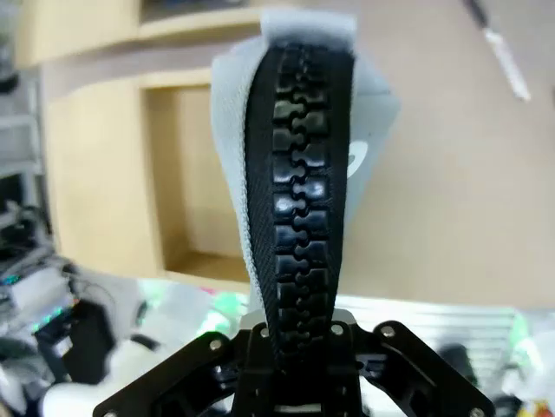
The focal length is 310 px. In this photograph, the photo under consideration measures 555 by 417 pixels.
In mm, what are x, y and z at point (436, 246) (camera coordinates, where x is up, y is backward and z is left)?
(-40, -367, -203)

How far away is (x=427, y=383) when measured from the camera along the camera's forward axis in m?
0.08

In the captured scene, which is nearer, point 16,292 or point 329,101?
point 329,101

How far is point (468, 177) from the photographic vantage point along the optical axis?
33.3 cm

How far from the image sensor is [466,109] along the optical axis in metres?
0.31

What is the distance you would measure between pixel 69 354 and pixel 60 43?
204.4 cm

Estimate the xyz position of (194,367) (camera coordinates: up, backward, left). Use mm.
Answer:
(-46, -86, 25)

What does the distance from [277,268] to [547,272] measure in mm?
478

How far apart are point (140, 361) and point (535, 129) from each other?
0.67 metres

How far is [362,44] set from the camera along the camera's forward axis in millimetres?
317

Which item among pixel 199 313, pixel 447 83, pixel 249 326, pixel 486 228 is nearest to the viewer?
pixel 249 326

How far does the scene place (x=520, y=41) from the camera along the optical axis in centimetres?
26.2

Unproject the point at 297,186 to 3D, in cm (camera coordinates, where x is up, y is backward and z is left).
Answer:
(0.6, -7.0, -0.4)

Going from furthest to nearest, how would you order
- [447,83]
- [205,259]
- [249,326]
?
[205,259], [447,83], [249,326]

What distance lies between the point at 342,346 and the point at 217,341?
41 millimetres

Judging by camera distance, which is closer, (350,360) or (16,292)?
(350,360)

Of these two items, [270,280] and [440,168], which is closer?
[270,280]

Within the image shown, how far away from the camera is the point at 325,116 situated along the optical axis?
6.7 cm

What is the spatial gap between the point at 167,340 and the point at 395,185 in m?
0.45

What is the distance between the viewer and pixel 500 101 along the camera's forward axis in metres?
0.29

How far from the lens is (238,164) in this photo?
7.5 cm

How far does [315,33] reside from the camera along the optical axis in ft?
0.26

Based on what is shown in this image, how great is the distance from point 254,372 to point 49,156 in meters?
0.47
